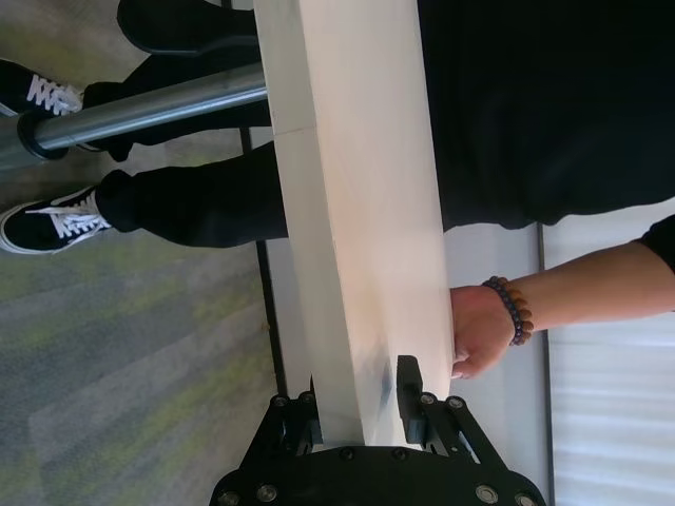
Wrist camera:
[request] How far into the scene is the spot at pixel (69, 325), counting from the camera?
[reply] 35.1 in
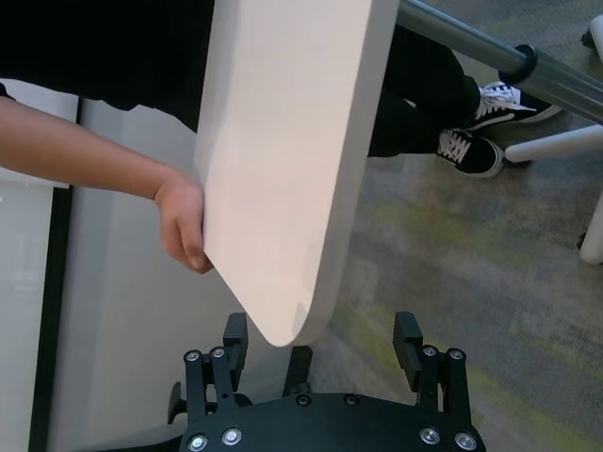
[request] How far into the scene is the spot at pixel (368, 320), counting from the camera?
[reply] 53.0 in
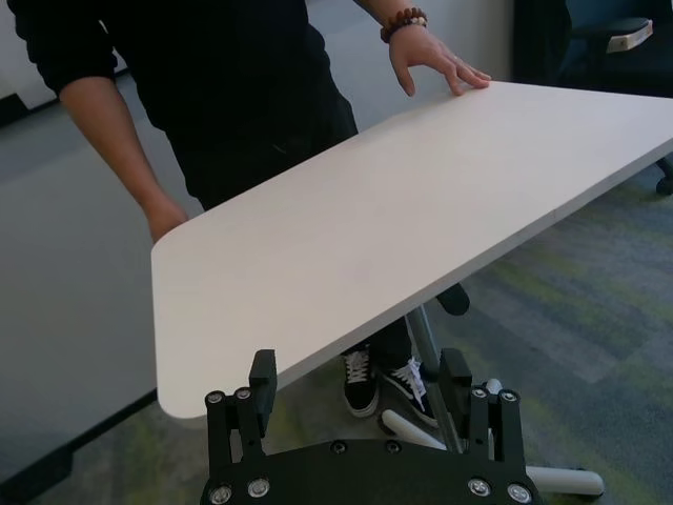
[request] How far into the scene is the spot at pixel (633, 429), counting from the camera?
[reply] 35.9 in
